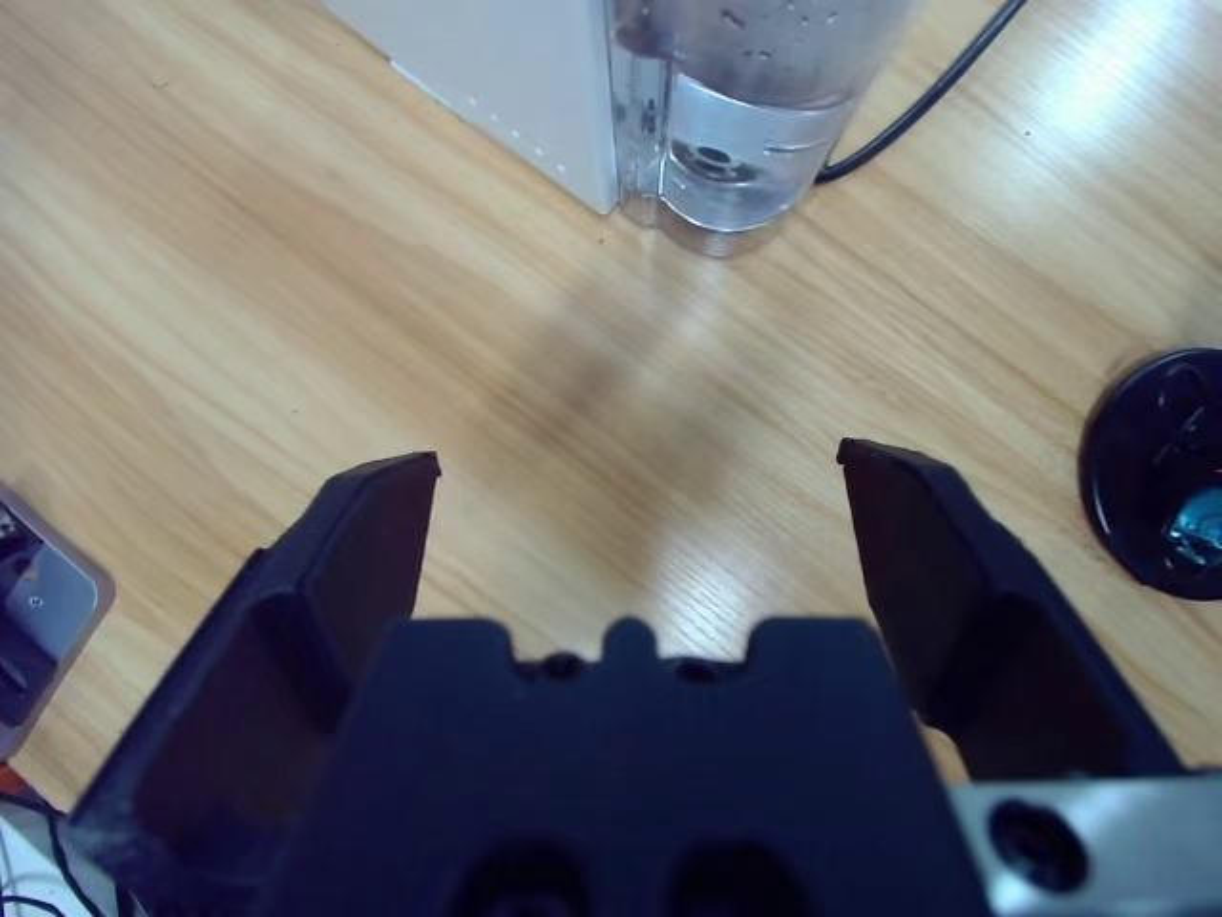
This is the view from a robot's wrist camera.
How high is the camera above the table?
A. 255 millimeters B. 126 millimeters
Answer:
A.
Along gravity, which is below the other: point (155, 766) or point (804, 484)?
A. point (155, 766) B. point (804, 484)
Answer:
B.
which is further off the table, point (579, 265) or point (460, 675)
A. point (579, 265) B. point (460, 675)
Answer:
B.
